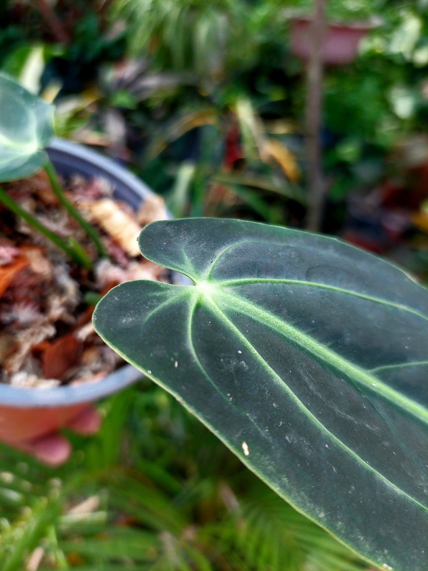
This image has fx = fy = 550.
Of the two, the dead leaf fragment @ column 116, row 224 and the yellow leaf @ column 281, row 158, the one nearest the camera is the dead leaf fragment.
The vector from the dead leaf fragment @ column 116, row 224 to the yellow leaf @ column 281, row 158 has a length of 45 cm.
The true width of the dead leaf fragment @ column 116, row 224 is 2 cm.
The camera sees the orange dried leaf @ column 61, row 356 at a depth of 34 cm.
